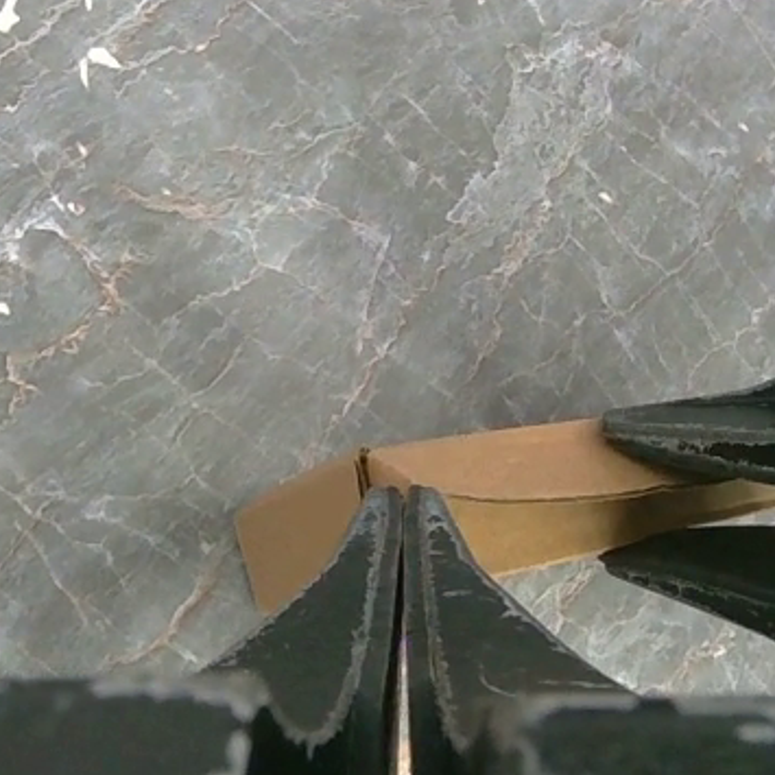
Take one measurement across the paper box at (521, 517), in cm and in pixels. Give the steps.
Actual size ≈ 2.6 cm
Endpoints: (506, 427), (530, 567)
Size in the image = √((530 - 506)² + (567 - 427)²) = 142 px
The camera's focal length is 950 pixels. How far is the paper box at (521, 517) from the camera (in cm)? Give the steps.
Distance from the camera = focal length · actual size / size in the image = 950 · 2.6 / 142 = 17.4 cm
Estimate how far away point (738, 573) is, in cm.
16.6
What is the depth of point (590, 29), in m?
0.32
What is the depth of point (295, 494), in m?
0.21
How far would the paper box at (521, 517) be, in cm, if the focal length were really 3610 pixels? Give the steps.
Distance from the camera = focal length · actual size / size in the image = 3610 · 2.6 / 142 = 66.1 cm
